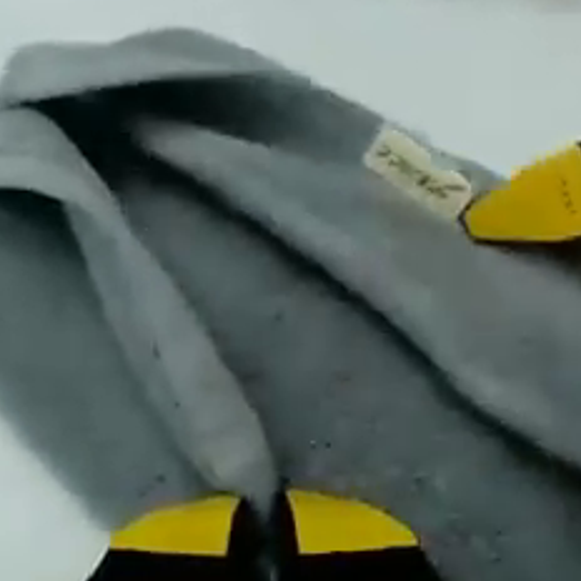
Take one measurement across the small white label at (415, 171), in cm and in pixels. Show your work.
Physical size: about 3.8 cm
Edges: (374, 142), (464, 206)
Apparent size = sqrt((464 - 374)^2 + (206 - 142)^2) = 110 px
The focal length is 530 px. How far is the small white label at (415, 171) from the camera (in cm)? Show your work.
Depth = focal length * physical size / apparent size = 530 * 3.8 / 110 = 18.3 cm
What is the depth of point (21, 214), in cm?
16.6
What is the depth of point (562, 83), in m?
0.30
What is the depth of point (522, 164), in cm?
22.9
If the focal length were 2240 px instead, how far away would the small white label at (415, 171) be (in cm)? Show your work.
Depth = focal length * physical size / apparent size = 2240 * 3.8 / 110 = 77.4 cm
